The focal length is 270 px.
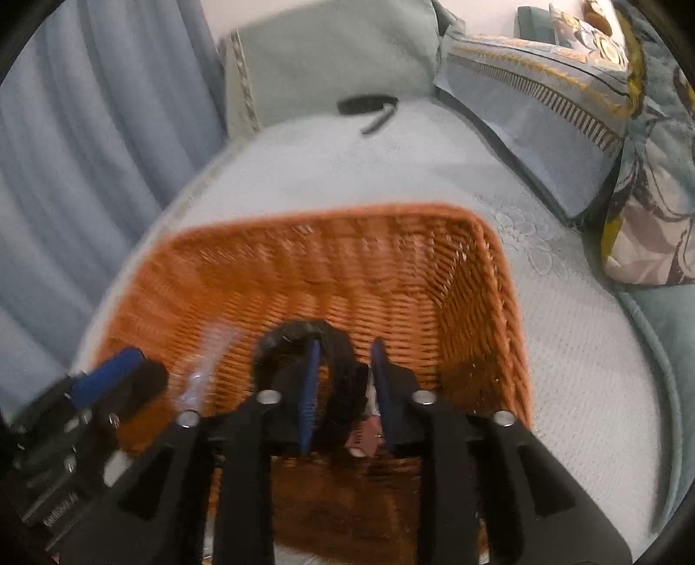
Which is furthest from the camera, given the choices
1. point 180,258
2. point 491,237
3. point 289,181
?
point 289,181

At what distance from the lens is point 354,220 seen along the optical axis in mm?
178

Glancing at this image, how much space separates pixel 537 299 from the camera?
0.593 feet

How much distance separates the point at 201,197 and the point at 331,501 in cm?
54.9

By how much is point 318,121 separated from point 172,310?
0.67 metres

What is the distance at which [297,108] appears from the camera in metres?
0.76

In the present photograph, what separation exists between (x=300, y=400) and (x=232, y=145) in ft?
2.97

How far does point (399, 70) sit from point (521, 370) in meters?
0.92

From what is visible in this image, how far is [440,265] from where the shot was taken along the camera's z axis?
0.570 ft

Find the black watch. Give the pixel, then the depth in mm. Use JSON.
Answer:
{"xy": [299, 343], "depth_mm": 118}

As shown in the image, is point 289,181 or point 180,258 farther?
point 289,181

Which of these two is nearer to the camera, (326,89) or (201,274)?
(201,274)

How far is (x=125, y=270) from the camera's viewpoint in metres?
0.39

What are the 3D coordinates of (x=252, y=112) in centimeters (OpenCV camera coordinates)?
(-33.3, -60.6, 77.4)

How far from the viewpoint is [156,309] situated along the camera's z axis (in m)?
0.21

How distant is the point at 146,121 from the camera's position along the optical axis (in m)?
0.47

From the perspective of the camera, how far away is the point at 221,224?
21.1 cm

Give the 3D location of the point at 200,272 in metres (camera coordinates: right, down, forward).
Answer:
(-0.147, -0.010, 0.242)
